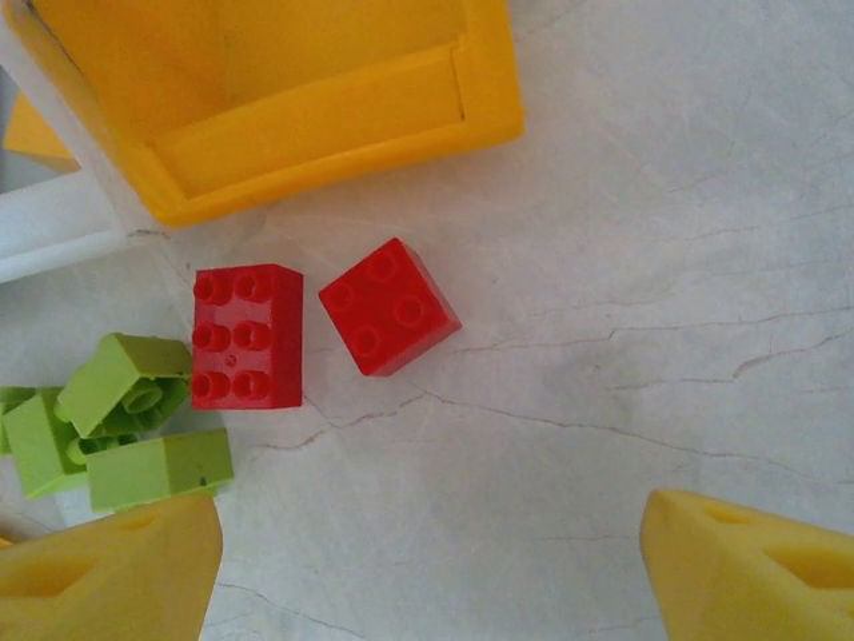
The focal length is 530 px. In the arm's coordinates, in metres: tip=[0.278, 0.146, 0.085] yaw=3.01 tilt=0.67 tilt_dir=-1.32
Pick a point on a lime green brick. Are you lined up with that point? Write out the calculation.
Lime green brick: pixel (135, 381)
Going straight down, the gripper lands at: (495, 469)
Offset right in the image ≈ -0.111 m
Offset up in the image ≈ 0.029 m
Image right, in the arm's axes = (cos(yaw), sin(yaw)) = (cos(3.01), sin(3.01)) = (-0.991, 0.131)
Image up, in the arm's axes = (-sin(yaw), cos(yaw)) = (-0.131, -0.991)
Move = offset right × image right + offset up × image up = -0.111 × (-0.991, 0.131) + 0.029 × (-0.131, -0.991) = (0.106, -0.043) m
New position = tip + move = (0.278, 0.146) + (0.106, -0.043) = (0.384, 0.103) m
Length of the move = √(0.106² + (-0.043)²) = 0.114 m
Lined up (within 0.02 m)? 0.114 ≥ 0.02, so no
